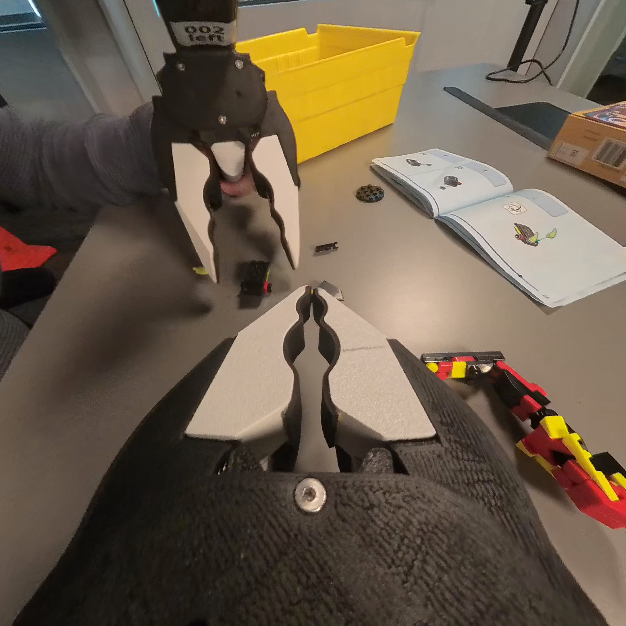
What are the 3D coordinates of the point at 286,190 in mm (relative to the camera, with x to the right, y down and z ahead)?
(-21, -96, 206)

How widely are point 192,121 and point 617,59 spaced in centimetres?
403.8

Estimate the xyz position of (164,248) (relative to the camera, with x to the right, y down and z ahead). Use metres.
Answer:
(-0.155, -0.067, 0.274)

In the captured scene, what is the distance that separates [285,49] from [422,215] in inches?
15.79

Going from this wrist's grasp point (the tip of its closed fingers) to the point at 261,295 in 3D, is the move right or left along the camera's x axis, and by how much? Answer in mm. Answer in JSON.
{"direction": "left", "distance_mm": 43}

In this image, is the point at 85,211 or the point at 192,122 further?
the point at 85,211

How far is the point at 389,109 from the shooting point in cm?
40.3

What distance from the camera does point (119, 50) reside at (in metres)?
1.808

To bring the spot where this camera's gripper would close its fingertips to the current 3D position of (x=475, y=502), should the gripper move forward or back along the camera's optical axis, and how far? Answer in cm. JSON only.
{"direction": "back", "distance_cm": 10.1}

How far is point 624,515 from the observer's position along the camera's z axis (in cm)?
10.4

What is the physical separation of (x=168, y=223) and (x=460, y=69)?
730 millimetres

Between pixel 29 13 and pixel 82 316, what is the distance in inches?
116.78

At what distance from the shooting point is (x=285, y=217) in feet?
0.678

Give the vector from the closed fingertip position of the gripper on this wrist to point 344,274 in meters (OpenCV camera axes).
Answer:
(0.028, -0.021, 0.081)

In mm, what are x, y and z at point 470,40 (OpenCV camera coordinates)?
(1364, -2351, 2267)

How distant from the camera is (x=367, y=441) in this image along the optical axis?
0.066 m

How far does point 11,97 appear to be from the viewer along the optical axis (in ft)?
6.398

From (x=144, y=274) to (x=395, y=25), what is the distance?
10.035ft

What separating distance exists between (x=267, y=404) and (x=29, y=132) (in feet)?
1.416

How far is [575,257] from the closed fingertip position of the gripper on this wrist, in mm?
232

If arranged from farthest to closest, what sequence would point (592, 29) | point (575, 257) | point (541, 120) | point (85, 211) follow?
1. point (592, 29)
2. point (541, 120)
3. point (85, 211)
4. point (575, 257)

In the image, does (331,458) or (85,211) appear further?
(85,211)

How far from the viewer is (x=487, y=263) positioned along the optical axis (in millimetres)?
231

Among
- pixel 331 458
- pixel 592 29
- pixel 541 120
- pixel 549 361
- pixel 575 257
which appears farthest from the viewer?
pixel 592 29

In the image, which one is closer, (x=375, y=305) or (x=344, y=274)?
(x=375, y=305)

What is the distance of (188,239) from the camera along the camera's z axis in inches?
11.04

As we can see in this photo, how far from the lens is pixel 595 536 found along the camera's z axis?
121 millimetres
